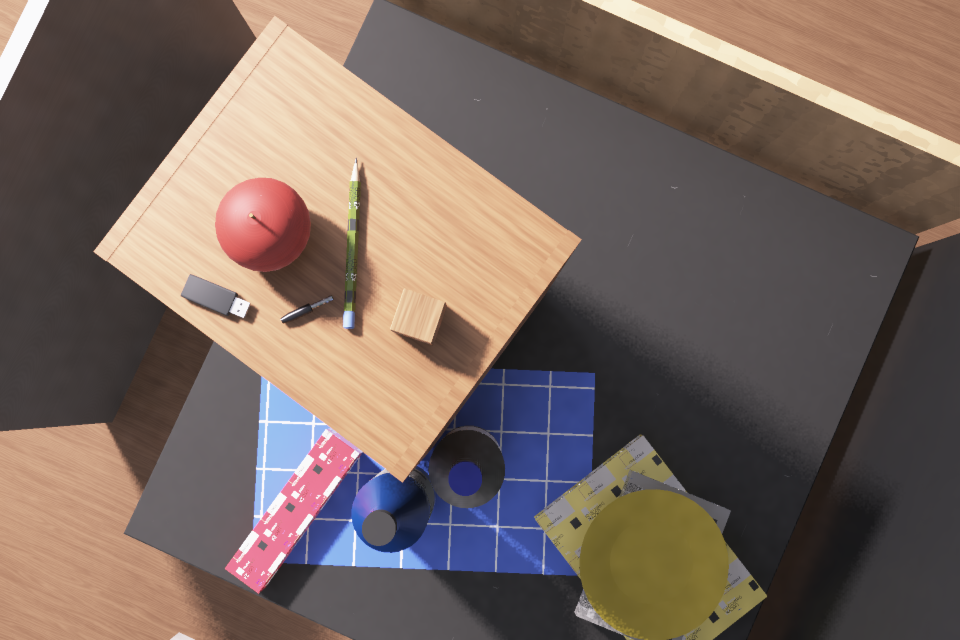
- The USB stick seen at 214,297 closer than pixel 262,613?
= yes
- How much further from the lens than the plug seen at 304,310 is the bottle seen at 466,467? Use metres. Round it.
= 0.15
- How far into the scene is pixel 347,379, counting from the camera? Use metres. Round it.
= 0.80
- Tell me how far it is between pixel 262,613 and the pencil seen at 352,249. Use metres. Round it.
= 1.33
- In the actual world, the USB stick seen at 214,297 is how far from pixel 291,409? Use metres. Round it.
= 0.48
